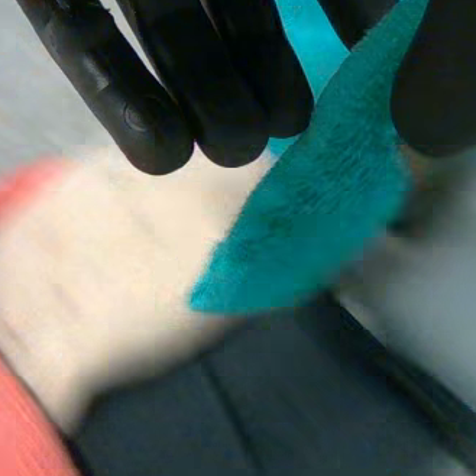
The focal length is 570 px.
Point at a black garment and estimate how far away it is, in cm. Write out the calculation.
Position in the image: (265, 428)
Opposite edges: (94, 404), (465, 404)
Span in pixels = 465 − 94 = 371 px
Physical span ≈ 13.5 cm
Distance = focal length × physical span ÷ span in pixels = 570 × 13.5 ÷ 371 = 20.7 cm
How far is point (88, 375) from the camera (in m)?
0.22
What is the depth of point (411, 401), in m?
0.18
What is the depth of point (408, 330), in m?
0.23
